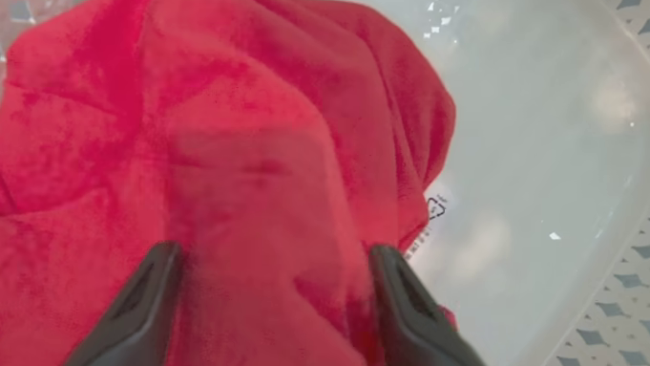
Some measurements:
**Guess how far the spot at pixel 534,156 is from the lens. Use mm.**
Somewhere near 186 mm.

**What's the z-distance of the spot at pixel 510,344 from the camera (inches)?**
That's 7.0 in.

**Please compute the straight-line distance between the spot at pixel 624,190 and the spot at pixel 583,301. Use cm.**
Looks like 4.4 cm.

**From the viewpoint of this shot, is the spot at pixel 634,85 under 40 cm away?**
Yes.

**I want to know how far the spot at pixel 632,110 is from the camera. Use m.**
It's about 0.190 m away.

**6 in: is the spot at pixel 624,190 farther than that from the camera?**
Yes.

